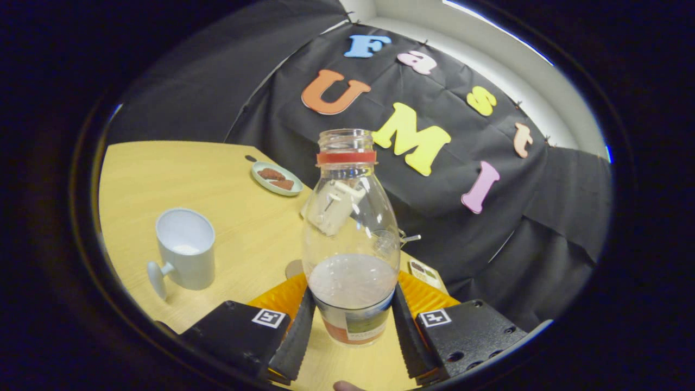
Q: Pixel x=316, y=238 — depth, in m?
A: 0.094 m.
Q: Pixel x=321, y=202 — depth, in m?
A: 0.094 m.
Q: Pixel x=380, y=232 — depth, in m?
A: 0.092 m.
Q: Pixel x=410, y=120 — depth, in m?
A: 0.745 m.
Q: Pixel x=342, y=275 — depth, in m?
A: 0.090 m.
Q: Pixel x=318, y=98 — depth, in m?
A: 0.779 m.
